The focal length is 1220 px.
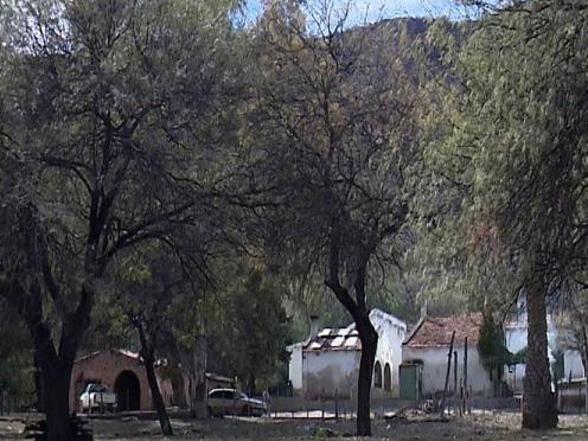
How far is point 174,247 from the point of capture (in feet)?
75.0

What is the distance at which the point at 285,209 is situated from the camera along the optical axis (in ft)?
78.4

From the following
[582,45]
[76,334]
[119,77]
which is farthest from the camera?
[76,334]

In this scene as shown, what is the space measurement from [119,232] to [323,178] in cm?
443

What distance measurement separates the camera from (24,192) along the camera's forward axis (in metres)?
19.1

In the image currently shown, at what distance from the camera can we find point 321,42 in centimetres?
2726

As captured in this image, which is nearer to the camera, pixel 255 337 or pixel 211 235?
pixel 211 235

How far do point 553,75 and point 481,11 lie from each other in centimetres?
185

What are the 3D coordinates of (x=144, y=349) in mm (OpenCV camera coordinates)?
(-4254, 3660, 35335)

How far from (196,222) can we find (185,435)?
473 inches

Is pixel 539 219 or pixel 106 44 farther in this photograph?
pixel 106 44

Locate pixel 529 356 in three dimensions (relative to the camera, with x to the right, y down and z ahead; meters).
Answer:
(5.92, 3.43, 30.49)

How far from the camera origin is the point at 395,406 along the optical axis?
53598mm

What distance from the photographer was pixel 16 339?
33.9 meters

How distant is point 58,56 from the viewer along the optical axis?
68.8 ft

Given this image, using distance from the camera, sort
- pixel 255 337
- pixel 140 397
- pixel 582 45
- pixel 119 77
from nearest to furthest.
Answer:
pixel 582 45
pixel 119 77
pixel 255 337
pixel 140 397

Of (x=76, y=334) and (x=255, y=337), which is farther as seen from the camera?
(x=255, y=337)

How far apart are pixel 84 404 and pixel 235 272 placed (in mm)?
32689

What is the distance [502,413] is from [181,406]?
51.6 ft

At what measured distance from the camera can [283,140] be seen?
24.6 meters

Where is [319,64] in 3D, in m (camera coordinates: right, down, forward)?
(0.56, -3.44, 26.84)

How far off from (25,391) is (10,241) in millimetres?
38791

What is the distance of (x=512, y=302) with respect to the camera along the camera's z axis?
57.7ft
